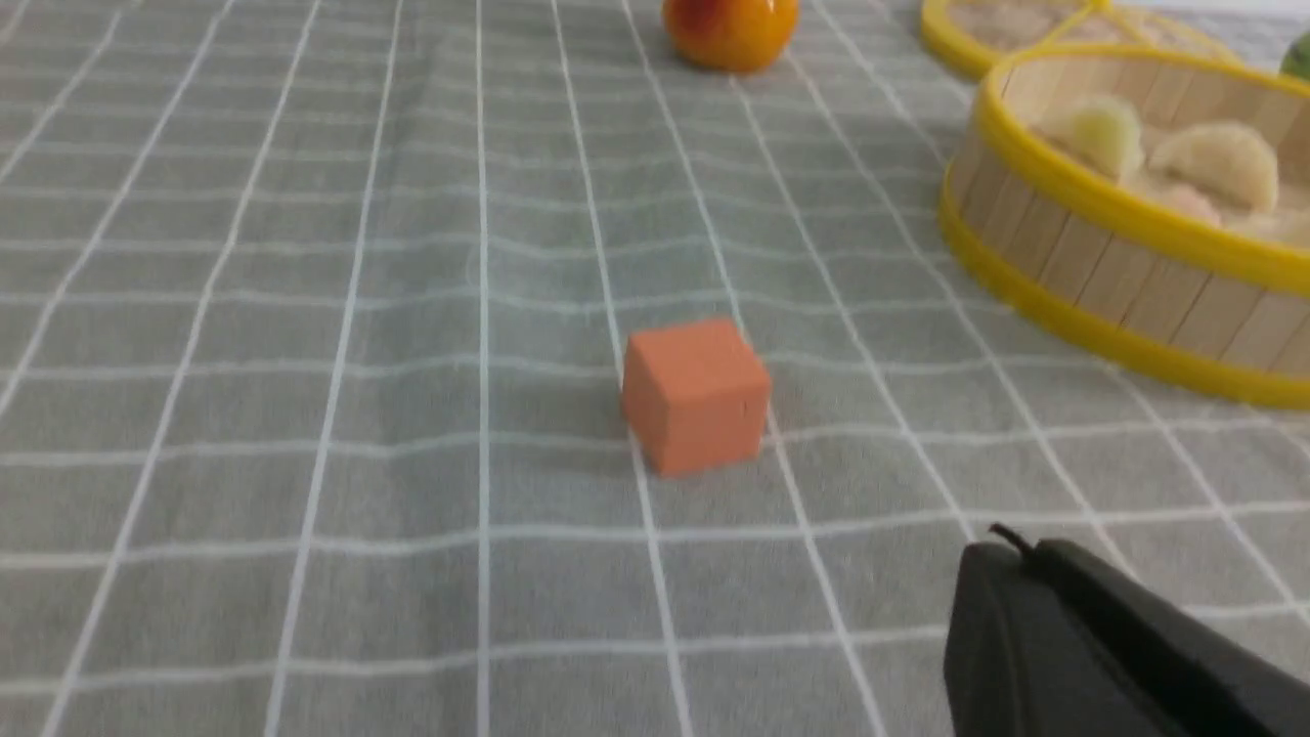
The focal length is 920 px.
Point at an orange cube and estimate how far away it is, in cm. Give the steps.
Location: (698, 385)
Endpoints: (683, 325), (710, 467)
Span in the image = √((710 − 683)² + (467 − 325)²) = 145 px
Actual span ≈ 4.6 cm
Depth = focal length × actual span / span in the image = 920 × 4.6 / 145 = 29.2 cm
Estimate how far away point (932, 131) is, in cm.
52.6
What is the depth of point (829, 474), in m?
0.304
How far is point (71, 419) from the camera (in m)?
0.289
